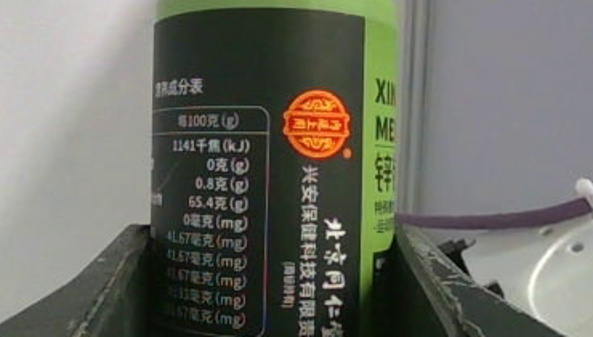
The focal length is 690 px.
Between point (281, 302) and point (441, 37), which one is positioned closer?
point (281, 302)

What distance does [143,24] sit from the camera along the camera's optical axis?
0.74m

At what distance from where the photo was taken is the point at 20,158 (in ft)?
2.24

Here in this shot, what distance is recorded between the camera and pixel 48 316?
0.315 ft

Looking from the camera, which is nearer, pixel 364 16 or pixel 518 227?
pixel 364 16

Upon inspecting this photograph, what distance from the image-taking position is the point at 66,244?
0.74 metres

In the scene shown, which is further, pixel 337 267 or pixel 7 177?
pixel 7 177

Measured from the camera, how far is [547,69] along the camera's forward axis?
89.1 cm

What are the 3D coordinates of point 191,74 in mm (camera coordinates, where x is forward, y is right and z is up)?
(124, -19, 17)

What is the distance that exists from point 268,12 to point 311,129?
0.071 feet

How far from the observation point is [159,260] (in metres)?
0.13

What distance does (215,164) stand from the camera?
121 millimetres

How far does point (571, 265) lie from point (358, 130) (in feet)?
0.62

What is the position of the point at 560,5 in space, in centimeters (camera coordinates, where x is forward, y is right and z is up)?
(85.9, 32.9, 20.4)

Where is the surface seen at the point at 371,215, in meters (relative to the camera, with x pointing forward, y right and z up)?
(0.127, 0.014, -0.009)

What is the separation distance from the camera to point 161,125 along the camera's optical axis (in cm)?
13.0

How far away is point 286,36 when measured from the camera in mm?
120

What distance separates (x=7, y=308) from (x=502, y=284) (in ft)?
1.92

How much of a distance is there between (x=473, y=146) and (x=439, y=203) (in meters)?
0.12

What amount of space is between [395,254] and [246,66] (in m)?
0.05

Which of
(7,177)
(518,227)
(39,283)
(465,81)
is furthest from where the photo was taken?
(465,81)

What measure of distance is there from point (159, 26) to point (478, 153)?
3.018 feet

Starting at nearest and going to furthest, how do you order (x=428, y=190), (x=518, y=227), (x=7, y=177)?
(x=518, y=227), (x=7, y=177), (x=428, y=190)
